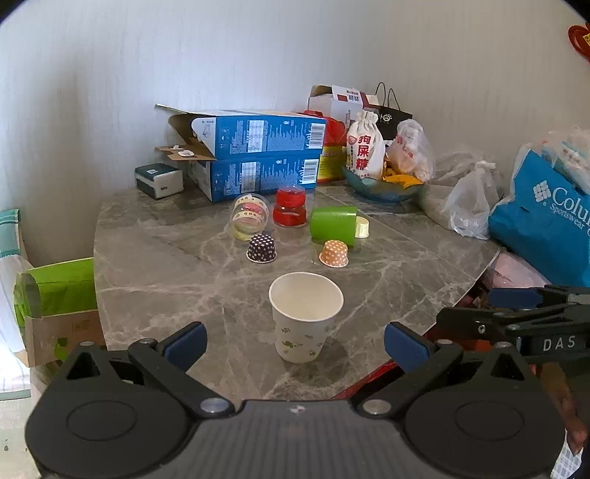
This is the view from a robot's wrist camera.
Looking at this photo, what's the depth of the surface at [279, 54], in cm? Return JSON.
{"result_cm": 71.9}
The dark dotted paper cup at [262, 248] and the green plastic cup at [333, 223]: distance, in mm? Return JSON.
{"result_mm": 135}
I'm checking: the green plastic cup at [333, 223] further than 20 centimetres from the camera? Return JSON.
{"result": true}
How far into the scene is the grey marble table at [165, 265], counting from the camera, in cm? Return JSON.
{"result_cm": 40.6}
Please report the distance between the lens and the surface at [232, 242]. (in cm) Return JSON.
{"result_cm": 48.0}
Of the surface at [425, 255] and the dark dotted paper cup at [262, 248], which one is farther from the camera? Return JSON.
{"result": "surface at [425, 255]"}
